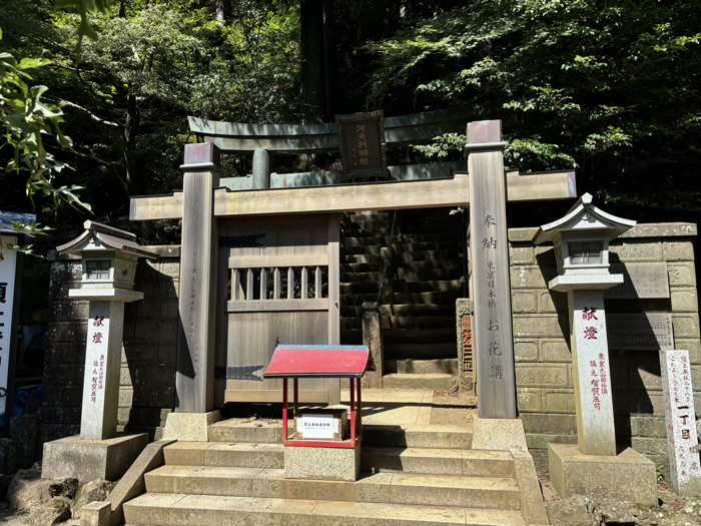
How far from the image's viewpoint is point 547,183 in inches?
249

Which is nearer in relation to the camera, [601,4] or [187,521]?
[187,521]

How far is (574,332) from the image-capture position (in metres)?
5.74

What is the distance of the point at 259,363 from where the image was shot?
23.0 ft

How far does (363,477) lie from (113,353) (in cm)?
362

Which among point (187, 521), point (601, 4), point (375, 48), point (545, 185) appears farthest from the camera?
point (375, 48)

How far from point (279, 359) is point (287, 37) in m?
14.2

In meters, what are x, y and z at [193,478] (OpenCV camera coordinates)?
(-1.86, 2.56, 5.76)

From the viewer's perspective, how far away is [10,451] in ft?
21.5

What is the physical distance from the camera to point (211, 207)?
7.08 meters

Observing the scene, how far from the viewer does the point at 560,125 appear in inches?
359

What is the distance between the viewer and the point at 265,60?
15328mm

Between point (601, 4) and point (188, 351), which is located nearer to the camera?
point (188, 351)

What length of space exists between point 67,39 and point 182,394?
1026cm

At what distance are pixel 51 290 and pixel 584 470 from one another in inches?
299

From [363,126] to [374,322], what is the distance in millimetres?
3882

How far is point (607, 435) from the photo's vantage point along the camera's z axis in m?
5.49

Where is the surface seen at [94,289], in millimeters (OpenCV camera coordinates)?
(-3375, 343, 6391)

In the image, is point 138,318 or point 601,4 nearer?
point 138,318

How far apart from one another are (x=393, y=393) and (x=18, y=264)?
648 cm

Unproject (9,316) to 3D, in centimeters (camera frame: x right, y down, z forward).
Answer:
(-489, 76, 695)

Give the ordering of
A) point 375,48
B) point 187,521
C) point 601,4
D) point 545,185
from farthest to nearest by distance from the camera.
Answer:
point 375,48 → point 601,4 → point 545,185 → point 187,521

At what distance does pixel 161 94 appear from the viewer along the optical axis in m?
12.5
